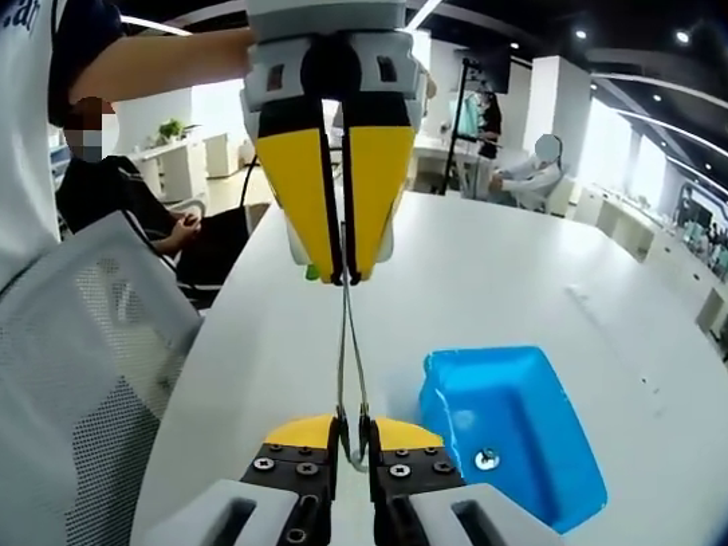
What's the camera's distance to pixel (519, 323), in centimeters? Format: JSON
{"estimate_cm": 33.3}
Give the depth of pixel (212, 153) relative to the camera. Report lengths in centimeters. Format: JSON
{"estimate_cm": 337.4}
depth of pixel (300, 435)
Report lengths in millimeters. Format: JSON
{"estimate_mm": 84}
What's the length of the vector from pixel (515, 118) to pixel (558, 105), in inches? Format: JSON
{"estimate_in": 31.8}
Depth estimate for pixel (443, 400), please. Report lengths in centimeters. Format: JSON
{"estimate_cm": 17.5}
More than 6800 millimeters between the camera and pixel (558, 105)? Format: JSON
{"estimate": false}
